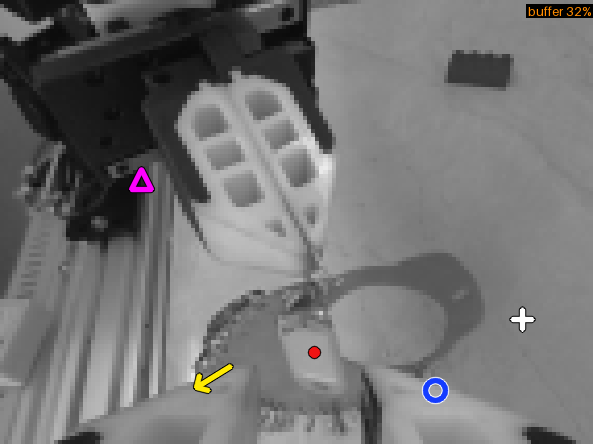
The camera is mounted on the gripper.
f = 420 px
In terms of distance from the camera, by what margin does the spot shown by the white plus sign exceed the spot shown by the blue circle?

About 21.5cm.

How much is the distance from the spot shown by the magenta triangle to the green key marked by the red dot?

About 35.1cm.

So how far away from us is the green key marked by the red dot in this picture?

About 13.3cm.

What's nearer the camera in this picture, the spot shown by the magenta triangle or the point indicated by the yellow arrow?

The point indicated by the yellow arrow.

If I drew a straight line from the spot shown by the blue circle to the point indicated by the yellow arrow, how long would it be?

About 4.5cm.

